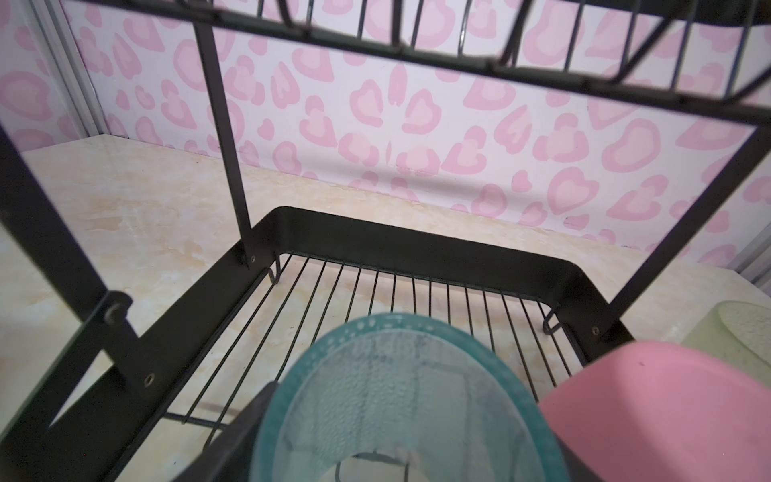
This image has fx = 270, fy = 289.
Is it false that the dish rack at (534, 292) sits left of the photo's centre?
yes

Taking the gripper as zero, is the opaque pink tumbler at (659, 414)'s sideways error toward the camera's left or right?
right

Does dragging the opaque pink tumbler at (659, 414) leftward take it away from the middle of the image?
no

